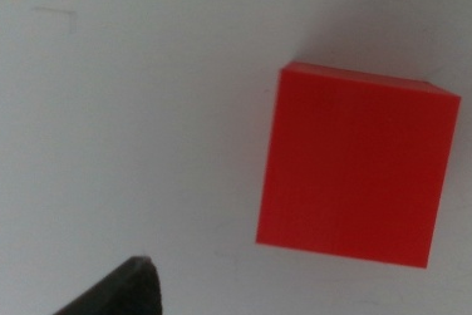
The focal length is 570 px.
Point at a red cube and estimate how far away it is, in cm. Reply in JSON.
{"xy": [362, 127], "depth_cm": 15.0}
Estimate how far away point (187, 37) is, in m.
0.195
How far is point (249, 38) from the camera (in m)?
0.195
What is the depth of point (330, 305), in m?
0.212
